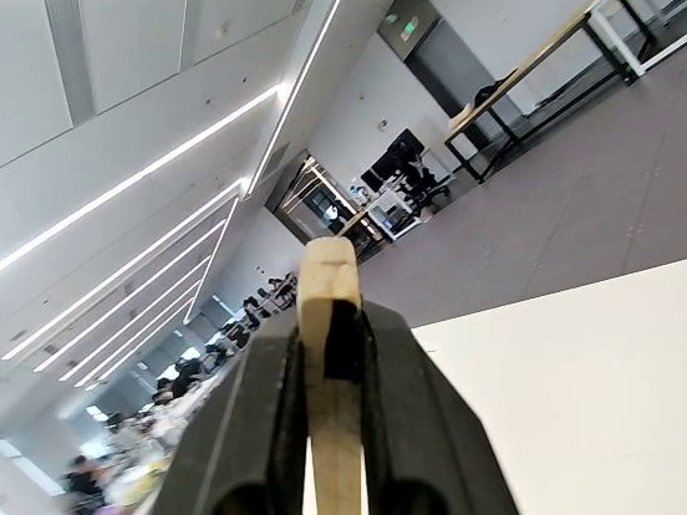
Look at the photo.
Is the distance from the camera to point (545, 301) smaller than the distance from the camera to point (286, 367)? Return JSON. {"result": false}
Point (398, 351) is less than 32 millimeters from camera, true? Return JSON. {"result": false}
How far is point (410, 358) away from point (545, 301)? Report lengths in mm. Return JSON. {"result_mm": 483}
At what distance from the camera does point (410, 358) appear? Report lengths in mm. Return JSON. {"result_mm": 70}
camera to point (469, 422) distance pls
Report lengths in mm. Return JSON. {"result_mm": 61}
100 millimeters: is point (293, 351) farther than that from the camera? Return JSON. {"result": false}
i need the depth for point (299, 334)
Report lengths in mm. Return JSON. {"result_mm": 79}
